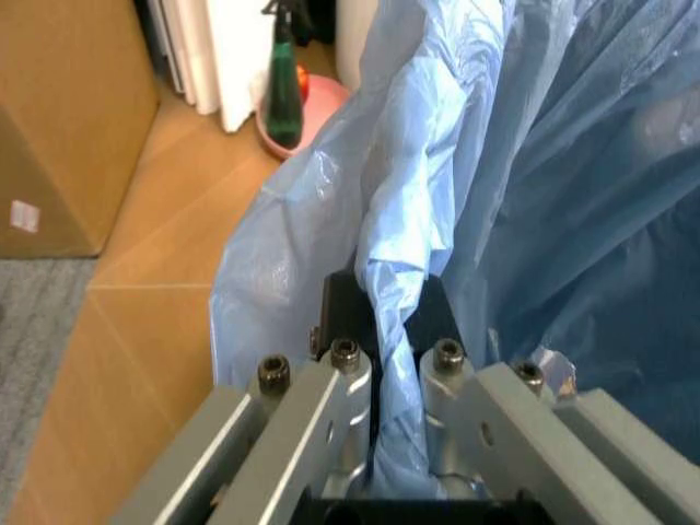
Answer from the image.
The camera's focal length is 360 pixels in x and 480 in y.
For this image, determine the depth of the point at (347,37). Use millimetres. Depth: 742 millimeters.
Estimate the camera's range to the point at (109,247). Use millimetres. Maybe 567 millimeters.
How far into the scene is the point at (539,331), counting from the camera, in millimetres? Estimated at 236 millimeters.
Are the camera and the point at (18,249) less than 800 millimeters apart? yes
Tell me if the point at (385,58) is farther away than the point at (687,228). no
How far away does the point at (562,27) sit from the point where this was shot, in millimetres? It's about 156 millimeters away.
